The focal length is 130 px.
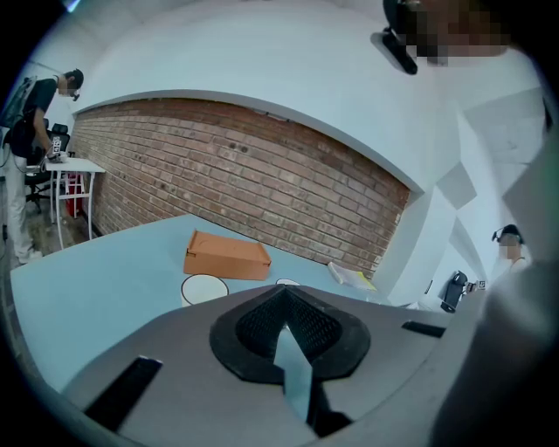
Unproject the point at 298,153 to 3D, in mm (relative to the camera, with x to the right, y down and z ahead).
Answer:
(89, -365, 635)

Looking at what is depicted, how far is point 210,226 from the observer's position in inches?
25.17

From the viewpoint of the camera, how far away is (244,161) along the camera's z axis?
0.639m

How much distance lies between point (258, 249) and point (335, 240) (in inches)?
18.67

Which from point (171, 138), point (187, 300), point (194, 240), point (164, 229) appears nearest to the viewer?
point (187, 300)

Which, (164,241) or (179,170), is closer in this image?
(164,241)

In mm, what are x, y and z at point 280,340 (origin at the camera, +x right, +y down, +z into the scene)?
(-1, 249, 226)

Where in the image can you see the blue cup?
[287, 281]

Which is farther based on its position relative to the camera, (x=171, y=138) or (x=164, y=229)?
(x=171, y=138)

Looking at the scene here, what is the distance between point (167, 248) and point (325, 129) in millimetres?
804

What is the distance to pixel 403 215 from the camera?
2.247 ft

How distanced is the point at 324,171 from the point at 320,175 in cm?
3.5

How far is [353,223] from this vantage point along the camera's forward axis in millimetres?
707

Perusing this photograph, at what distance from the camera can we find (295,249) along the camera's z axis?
28.61 inches

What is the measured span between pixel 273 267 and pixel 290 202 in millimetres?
340

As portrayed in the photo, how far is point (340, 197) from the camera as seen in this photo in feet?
2.229

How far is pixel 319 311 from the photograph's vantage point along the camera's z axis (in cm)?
6.4

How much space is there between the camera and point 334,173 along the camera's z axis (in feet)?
2.150

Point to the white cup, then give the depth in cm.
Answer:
[203,287], 18.3 cm
